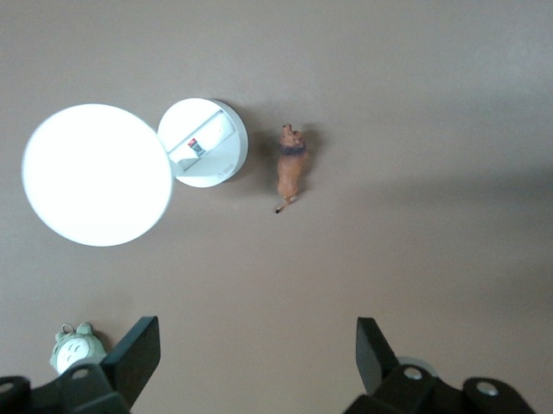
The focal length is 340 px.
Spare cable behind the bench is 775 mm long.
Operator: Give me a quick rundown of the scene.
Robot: A plain greyish-beige surface holds a bright white disc, a smaller white round item with a label, and a small brown animal figure. A pale green character with a white belly sits near the lower left. Black gripper fingers come in from the bottom edge.
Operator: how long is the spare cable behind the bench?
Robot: The spare cable is 775 mm long.
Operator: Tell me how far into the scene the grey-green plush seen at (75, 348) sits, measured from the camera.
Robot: 586mm
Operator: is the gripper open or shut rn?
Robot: The gripper is open, with its two black fingers spread apart.
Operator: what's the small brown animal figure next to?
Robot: It's next to the smaller white round item with the label.
